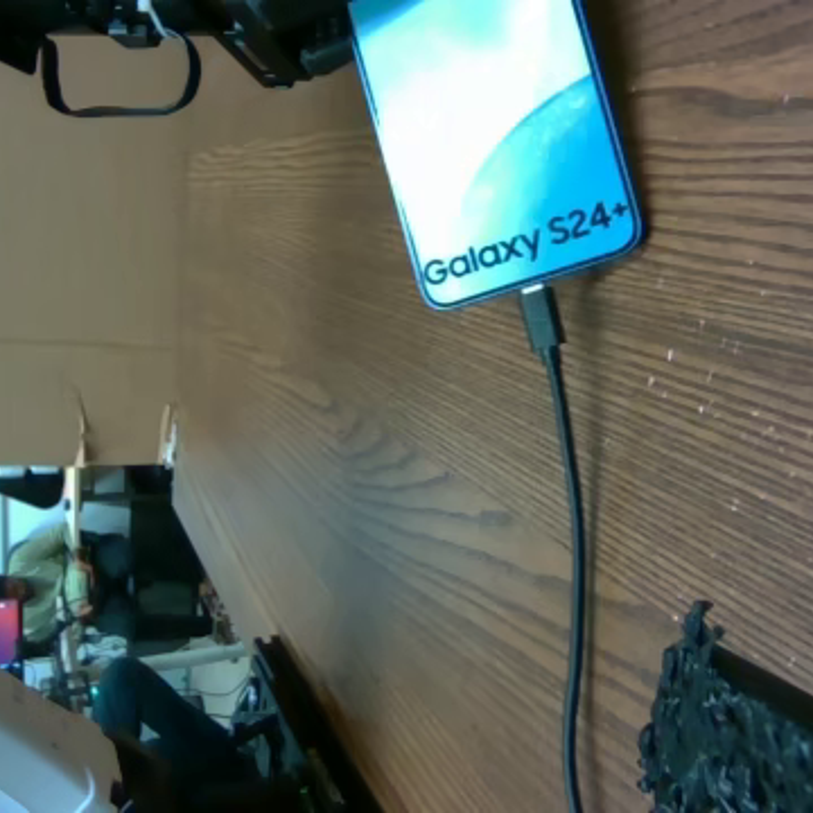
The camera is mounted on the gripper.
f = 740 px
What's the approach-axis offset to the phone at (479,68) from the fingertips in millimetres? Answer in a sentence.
In the pointing direction, the distance still to close between the jaws and the phone is 206 mm.

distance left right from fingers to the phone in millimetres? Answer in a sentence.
Measured left/right from the fingertips, the phone sits 57 mm to the right.

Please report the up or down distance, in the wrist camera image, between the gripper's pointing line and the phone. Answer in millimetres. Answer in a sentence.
Seen from the wrist camera, the phone sits off the gripper axis vertically, at 72 mm up.

